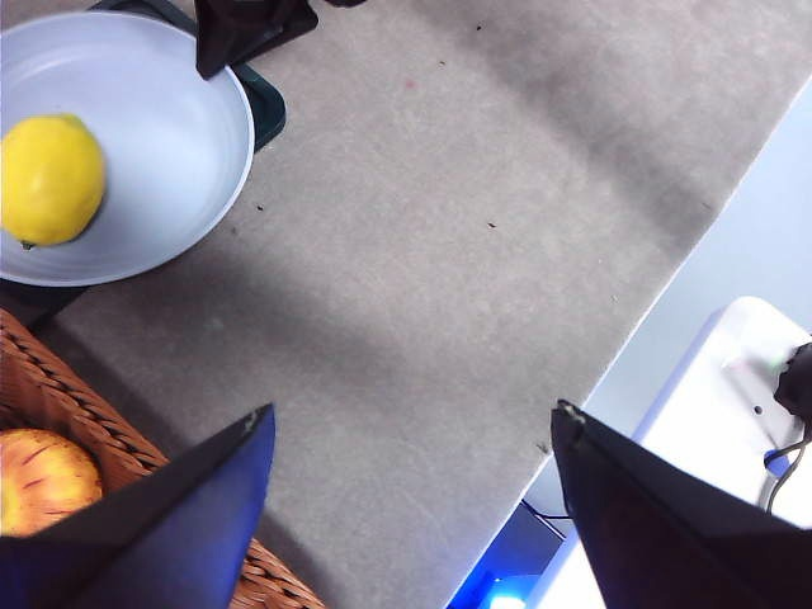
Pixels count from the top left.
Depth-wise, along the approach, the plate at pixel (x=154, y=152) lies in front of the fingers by 29.5 cm.
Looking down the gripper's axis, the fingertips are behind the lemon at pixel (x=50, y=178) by 21.9 cm.
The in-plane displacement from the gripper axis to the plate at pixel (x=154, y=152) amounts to 18.0 cm to the left and 3.1 cm up.
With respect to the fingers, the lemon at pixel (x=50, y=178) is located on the left.
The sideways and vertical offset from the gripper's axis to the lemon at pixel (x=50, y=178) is 20.8 cm to the left and 2.4 cm up.
